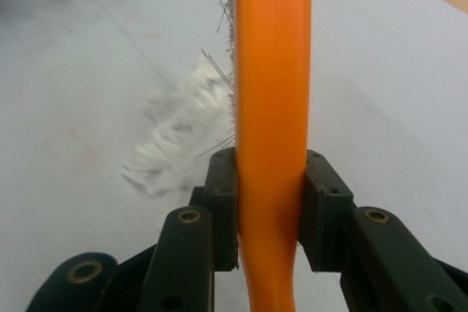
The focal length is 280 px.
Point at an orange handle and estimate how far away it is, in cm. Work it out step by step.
Pixel: (272, 21)
Opposite edges: (237, 156), (304, 156)
Size in the image = 304 - 237 = 67 px
Actual size ≈ 2.1 cm
Distance from the camera = focal length × actual size / size in the image = 280 × 2.1 / 67 = 8.8 cm
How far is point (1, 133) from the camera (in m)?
0.240
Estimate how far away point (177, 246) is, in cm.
6.1
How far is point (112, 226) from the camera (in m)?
0.202
